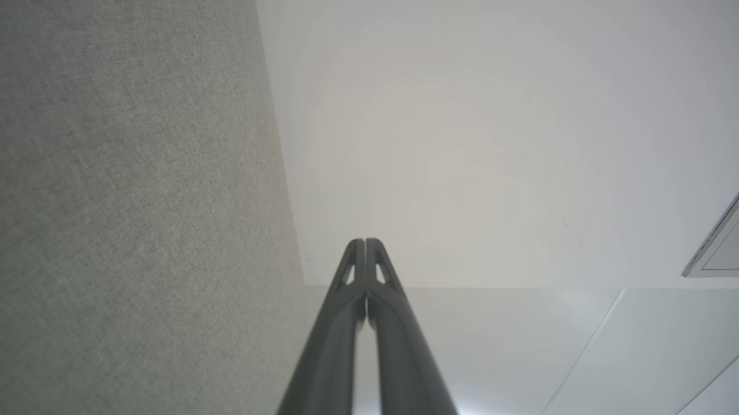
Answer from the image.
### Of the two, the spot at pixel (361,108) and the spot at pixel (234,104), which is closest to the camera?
spot at pixel (234,104)

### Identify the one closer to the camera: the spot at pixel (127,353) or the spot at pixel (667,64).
spot at pixel (127,353)

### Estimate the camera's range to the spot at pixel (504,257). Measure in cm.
68.8

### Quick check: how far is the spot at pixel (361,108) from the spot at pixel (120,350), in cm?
51.1

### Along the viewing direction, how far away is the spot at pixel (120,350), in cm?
14.5

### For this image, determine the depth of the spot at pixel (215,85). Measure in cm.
22.9

